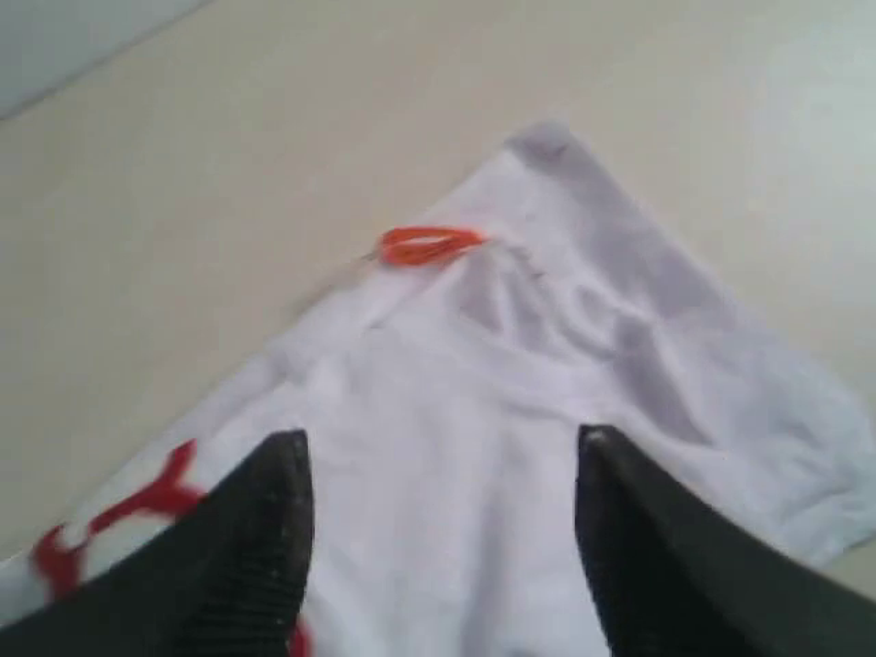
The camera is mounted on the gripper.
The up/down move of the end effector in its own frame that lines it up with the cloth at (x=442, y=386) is 0.07m down.
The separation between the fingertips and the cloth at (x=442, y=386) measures 0.18m.
